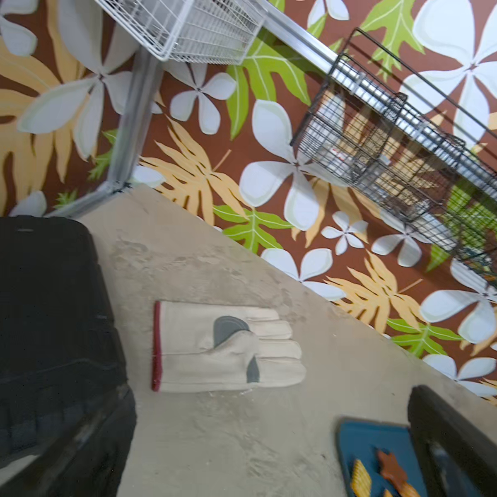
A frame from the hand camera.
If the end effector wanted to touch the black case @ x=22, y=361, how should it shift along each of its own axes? left: 220 millimetres; down: 107 millimetres; forward: 112 millimetres
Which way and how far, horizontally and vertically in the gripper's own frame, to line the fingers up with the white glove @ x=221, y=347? left: 78 millimetres; down: 230 millimetres
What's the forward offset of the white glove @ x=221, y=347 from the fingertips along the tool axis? 247 millimetres
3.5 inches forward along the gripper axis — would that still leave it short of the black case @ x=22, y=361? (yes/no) yes
